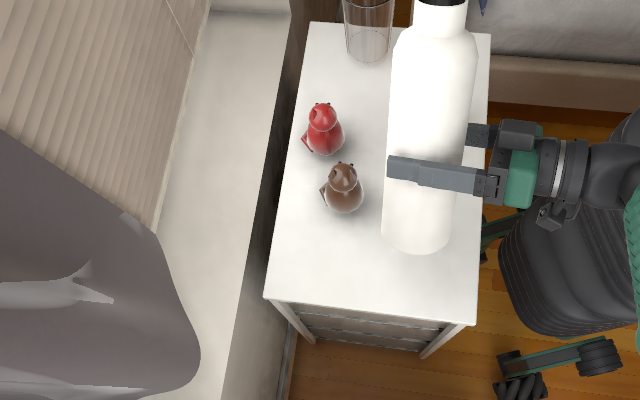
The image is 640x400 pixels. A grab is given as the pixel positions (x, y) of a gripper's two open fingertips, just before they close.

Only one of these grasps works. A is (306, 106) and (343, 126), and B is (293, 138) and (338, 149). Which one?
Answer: A

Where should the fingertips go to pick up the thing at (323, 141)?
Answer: [[303, 111], [347, 122]]

